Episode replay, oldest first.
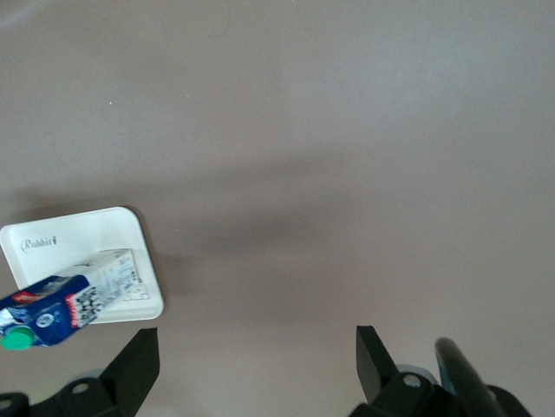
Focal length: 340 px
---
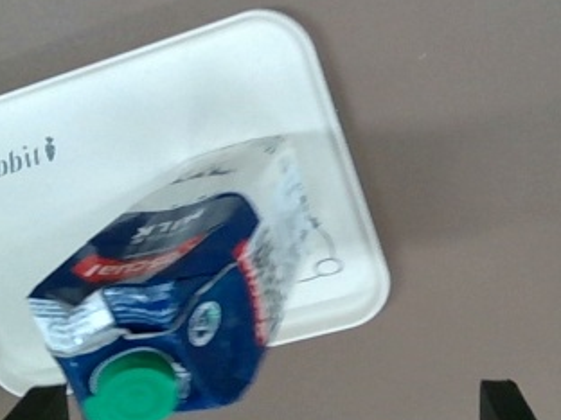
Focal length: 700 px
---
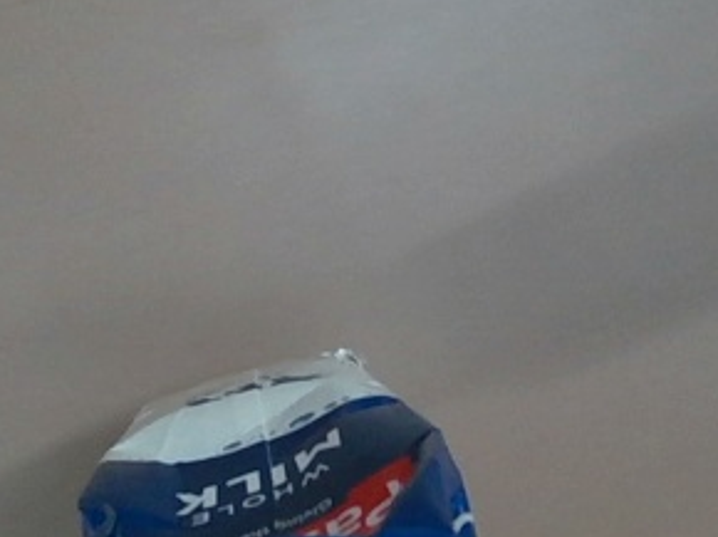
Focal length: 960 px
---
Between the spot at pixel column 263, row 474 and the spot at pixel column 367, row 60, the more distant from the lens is the spot at pixel column 367, row 60.
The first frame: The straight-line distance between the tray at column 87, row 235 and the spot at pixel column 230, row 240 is 27.3 cm.
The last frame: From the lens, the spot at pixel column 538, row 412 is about 47.9 cm away.
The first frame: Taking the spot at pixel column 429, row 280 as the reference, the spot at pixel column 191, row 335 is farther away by 11.6 cm.
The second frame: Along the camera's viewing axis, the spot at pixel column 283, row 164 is 41.2 cm out.
